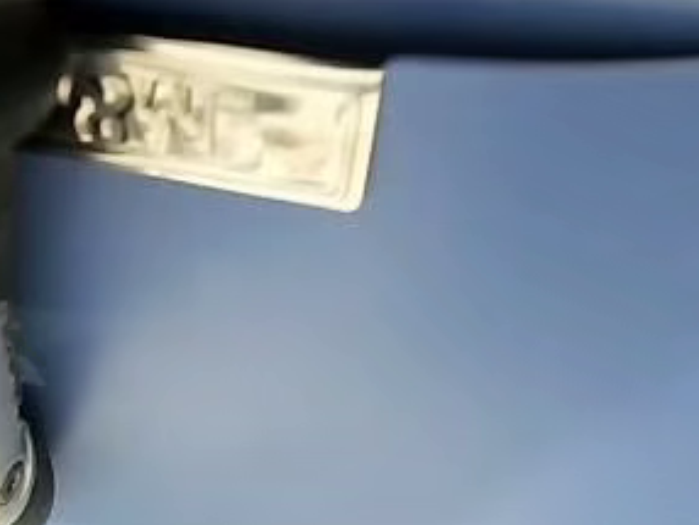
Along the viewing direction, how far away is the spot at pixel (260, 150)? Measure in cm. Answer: 8.2 cm
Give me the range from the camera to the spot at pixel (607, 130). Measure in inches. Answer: 3.5 in
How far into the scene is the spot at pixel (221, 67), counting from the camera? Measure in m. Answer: 0.076 m
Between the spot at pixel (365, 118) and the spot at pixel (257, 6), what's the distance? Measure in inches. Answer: 0.6 in
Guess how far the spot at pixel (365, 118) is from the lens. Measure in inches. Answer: 3.2 in
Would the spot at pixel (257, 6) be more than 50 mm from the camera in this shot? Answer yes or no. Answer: yes
